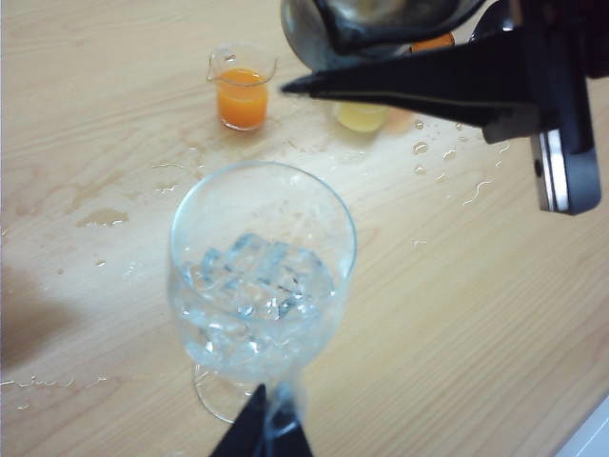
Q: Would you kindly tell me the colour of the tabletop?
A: Light wood brown.
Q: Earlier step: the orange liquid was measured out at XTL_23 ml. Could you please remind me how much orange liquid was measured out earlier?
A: The orange liquid was measured out at XTL_23 ml.
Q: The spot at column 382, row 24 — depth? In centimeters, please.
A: 12.2 cm
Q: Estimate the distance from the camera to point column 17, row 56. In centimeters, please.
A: 44.0 cm
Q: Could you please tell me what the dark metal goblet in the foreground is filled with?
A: The goblet is actually clear and see-through rather than dark metal, and it holds what look like ice cubes.
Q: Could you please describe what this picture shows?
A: A clear stemmed glass of ice stands on a wet wooden table, with small containers of orange and pale yellow liquid behind it and dark gripper parts in view.
